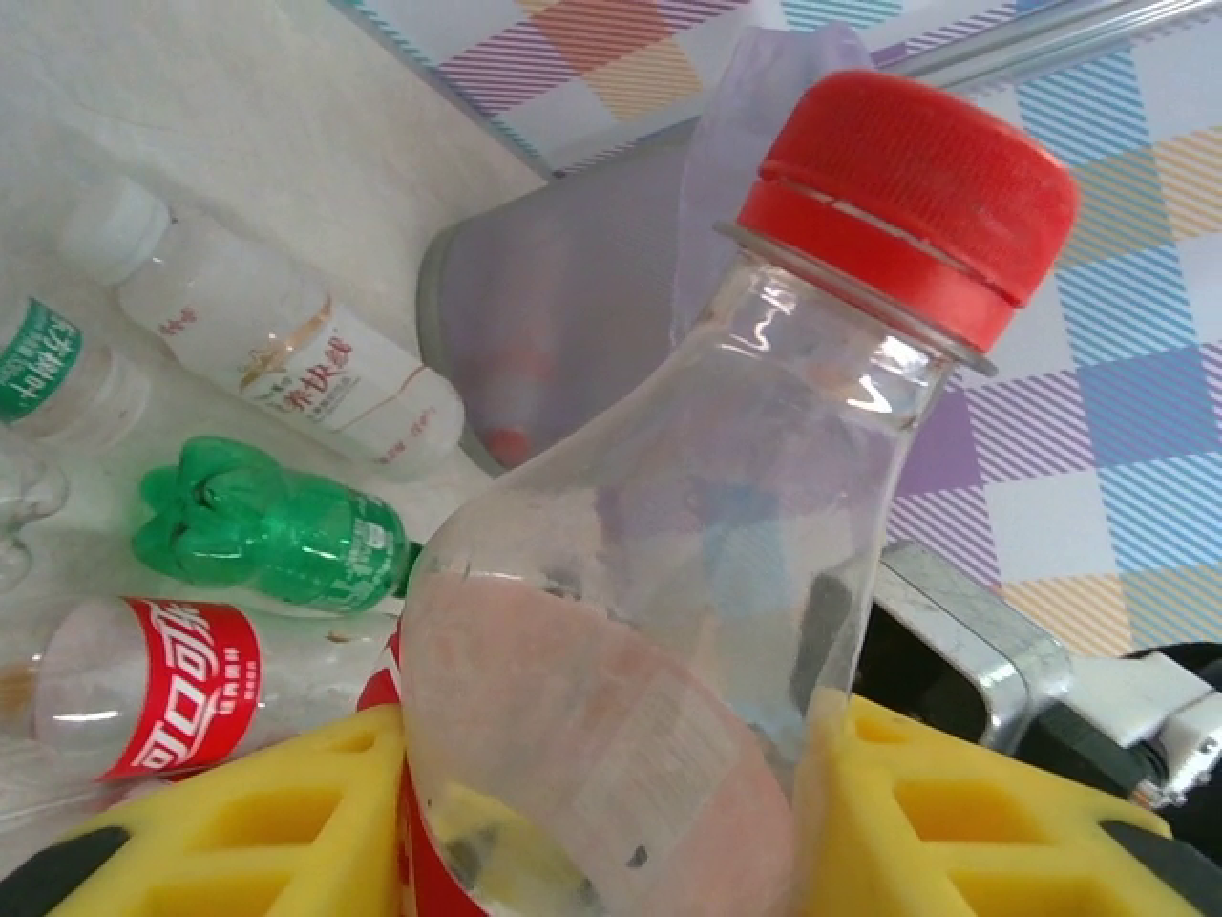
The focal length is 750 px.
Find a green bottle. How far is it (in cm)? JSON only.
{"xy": [239, 520], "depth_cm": 29.8}
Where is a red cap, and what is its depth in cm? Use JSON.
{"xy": [898, 182], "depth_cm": 7.2}
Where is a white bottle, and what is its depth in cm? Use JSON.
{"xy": [69, 392], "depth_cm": 25.4}
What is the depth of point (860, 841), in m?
0.07
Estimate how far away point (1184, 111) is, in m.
0.62
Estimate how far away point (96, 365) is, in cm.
26.1
